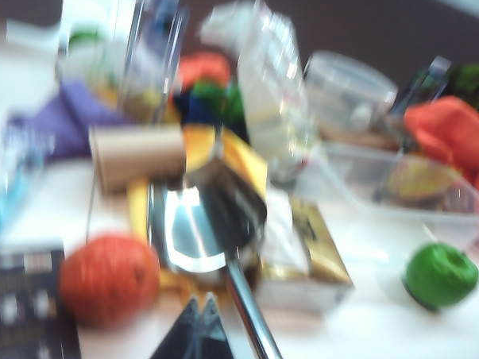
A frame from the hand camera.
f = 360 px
How close are the fingertips to the scoop at (195,225), distance-wise?
Roughly 25.6cm.
